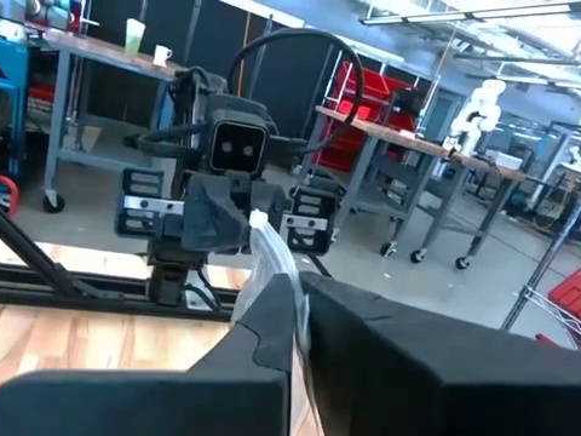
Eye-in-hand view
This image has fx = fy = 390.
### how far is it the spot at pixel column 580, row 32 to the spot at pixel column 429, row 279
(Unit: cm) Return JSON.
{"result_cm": 341.3}

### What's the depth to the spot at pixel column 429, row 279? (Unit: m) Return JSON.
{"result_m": 3.249}

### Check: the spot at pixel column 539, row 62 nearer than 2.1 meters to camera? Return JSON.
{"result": false}

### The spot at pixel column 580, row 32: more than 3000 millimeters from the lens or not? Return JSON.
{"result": true}

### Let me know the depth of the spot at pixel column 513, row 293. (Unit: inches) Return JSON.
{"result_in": 141.5}

